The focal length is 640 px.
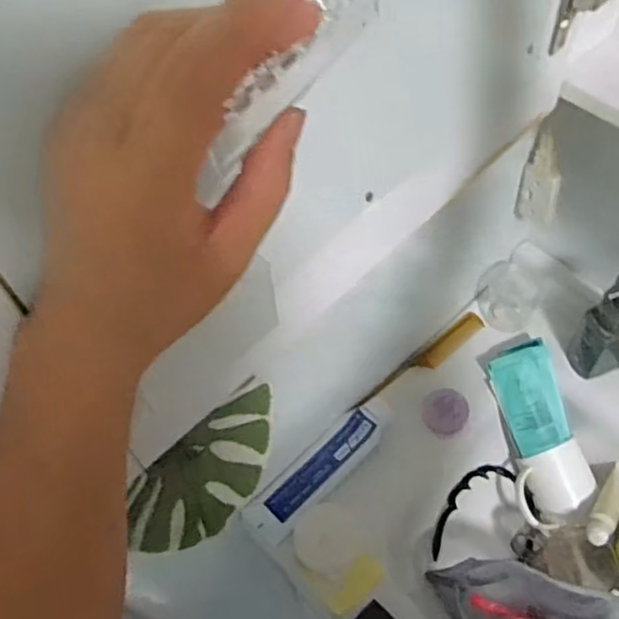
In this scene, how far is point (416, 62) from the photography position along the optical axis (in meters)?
0.363

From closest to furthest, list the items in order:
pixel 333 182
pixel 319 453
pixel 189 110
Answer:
pixel 189 110
pixel 333 182
pixel 319 453

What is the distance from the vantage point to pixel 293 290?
405 millimetres

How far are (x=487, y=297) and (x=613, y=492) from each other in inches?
11.25

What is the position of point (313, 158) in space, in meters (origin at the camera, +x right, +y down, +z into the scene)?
(0.004, -0.083, 0.367)

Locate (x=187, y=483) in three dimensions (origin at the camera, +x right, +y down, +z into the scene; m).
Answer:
(-0.094, 0.141, 0.525)

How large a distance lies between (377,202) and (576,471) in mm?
518

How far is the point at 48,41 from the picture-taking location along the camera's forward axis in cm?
19.2

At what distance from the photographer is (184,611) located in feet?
4.522

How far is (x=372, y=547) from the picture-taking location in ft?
2.256

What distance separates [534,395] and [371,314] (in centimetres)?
23.7

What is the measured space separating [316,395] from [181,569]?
87.1 centimetres

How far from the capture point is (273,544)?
2.249ft

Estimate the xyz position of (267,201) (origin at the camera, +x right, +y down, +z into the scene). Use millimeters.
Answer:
(-12, -34, 213)

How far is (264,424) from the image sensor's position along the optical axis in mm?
538

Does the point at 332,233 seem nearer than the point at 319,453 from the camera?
Yes

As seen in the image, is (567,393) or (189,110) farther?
(567,393)

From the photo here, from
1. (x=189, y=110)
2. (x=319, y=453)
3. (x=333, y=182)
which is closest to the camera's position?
(x=189, y=110)

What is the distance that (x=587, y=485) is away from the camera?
737mm

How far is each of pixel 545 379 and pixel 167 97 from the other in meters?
0.666

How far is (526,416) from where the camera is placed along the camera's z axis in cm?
75.1

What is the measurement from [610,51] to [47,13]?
527 mm

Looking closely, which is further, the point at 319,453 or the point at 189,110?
the point at 319,453
